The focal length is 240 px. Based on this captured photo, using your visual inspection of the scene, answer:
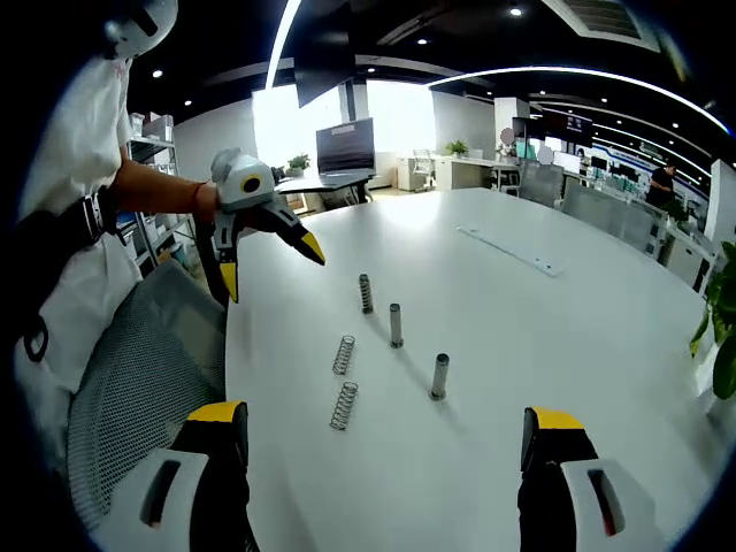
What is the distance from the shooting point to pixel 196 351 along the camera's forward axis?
28.1 centimetres

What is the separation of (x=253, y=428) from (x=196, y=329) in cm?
20.8

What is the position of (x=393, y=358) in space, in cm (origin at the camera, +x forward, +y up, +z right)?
(28.0, -7.6, 1.8)

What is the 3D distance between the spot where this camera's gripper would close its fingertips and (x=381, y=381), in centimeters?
13.4

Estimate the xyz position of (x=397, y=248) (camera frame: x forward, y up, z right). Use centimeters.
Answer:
(53.0, 9.9, 4.1)

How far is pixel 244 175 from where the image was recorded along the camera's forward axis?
235mm

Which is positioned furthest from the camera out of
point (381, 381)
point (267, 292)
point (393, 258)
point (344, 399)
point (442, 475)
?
point (393, 258)

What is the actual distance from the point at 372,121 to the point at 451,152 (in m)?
3.822

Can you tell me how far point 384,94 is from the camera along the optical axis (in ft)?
11.345

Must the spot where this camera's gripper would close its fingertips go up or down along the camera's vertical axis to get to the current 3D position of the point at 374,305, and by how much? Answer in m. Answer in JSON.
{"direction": "up", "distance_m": 0.044}

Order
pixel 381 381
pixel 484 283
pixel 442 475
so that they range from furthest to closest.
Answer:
pixel 484 283 > pixel 381 381 > pixel 442 475

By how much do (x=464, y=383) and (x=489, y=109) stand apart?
650.6 cm

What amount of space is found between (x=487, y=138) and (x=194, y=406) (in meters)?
6.412

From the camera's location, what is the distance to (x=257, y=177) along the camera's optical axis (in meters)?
0.250

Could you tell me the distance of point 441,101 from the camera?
150.91 inches

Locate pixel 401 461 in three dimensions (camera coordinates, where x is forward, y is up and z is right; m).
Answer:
(0.177, -0.147, 0.020)

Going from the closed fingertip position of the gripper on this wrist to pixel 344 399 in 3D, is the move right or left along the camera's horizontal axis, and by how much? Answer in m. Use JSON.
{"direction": "left", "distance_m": 0.039}

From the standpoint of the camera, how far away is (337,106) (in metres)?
3.274

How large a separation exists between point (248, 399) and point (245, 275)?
1.128ft

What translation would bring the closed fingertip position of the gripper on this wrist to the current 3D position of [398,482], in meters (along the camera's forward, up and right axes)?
(0.035, -0.097, 0.013)

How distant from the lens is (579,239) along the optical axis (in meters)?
0.550

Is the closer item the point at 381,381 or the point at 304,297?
the point at 381,381

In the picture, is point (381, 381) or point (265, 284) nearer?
point (381, 381)

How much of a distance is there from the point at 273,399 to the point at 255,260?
0.428 metres

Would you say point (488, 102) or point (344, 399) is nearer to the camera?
point (344, 399)

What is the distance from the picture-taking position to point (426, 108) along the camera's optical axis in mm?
3826

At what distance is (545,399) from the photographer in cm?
20.1
